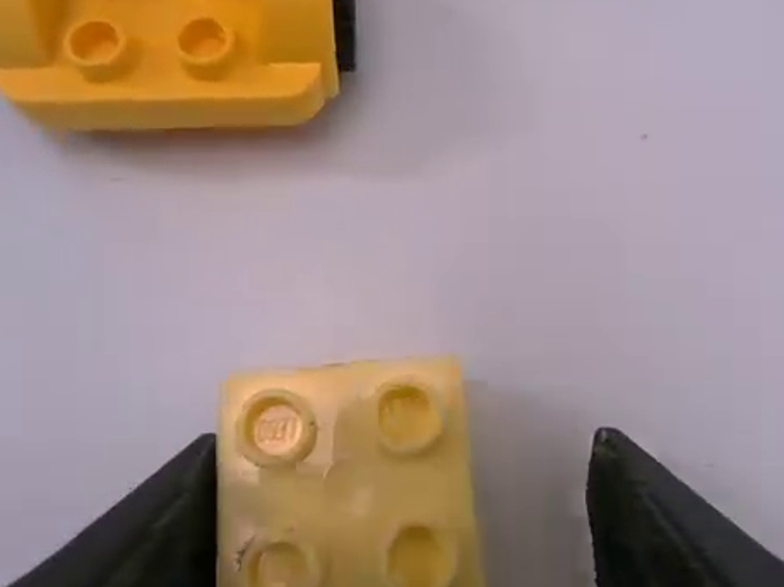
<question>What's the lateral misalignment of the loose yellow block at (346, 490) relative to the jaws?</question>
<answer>0.008 metres to the left</answer>
